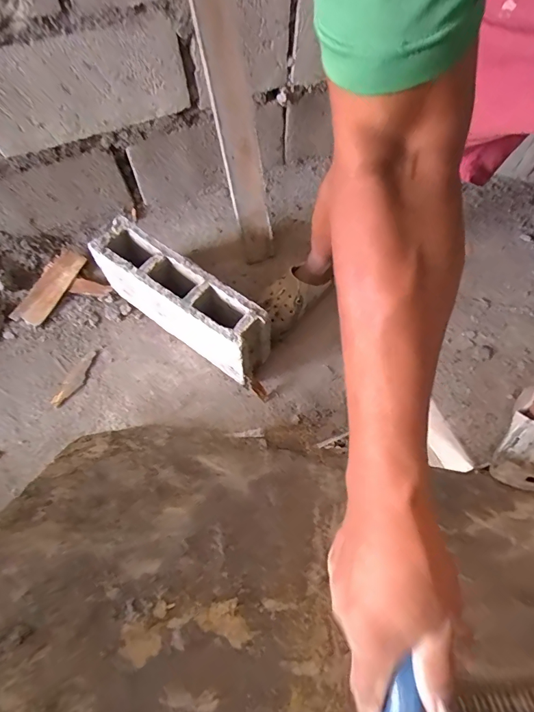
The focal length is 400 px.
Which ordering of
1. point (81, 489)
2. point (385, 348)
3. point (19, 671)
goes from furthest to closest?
point (81, 489) > point (19, 671) > point (385, 348)

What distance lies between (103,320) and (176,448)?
399 mm

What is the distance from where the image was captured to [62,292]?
41.42 inches

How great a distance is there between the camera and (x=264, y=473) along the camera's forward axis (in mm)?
763

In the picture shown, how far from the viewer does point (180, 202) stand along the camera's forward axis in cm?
114.5

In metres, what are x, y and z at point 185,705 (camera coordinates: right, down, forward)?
(-0.075, 0.321, 0.371)

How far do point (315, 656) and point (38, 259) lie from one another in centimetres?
110.0

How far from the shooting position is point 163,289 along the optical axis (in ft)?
2.663

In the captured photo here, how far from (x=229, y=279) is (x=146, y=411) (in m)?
0.436

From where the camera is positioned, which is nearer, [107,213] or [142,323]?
[142,323]

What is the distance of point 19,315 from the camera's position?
3.287 ft

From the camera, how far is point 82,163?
0.945 m

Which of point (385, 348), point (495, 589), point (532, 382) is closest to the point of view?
point (385, 348)

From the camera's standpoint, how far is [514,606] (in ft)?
1.643

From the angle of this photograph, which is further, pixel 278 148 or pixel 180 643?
pixel 278 148

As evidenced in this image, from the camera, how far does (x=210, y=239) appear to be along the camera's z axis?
1.130m

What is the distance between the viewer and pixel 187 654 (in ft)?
1.367

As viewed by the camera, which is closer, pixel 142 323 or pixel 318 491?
pixel 318 491

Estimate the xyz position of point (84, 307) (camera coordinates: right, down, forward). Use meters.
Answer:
(-0.466, -0.123, 1.031)

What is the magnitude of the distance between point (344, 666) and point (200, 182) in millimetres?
1108

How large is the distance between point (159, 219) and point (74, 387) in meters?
0.518

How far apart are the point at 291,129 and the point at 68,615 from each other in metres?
1.151

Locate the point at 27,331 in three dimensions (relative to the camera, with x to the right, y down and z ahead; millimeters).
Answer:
(-595, -62, 1001)
